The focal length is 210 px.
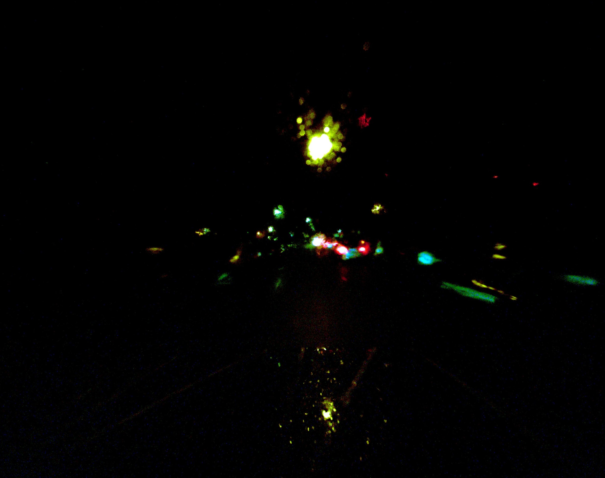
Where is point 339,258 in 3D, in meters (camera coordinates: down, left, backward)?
(1.28, -2.69, -15.98)

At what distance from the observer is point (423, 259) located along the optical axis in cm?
983

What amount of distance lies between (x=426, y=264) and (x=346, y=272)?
3.77 metres

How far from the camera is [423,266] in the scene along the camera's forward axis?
10.2 meters

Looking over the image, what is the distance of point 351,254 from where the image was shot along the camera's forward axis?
12784mm

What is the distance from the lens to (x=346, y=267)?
11.2 metres

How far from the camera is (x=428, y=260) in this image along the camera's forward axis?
973 centimetres

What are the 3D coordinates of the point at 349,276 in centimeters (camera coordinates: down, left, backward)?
(143, -188, -871)

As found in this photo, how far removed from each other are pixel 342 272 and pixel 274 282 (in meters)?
3.20

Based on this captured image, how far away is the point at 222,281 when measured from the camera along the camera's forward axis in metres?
6.30

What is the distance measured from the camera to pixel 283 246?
1860 cm

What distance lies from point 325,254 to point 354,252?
265 inches

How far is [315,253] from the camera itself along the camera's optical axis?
2176cm

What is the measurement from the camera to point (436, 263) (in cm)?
972

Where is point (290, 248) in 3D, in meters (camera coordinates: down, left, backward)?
(1.01, 1.99, -30.99)

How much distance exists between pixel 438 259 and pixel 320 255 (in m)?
10.2
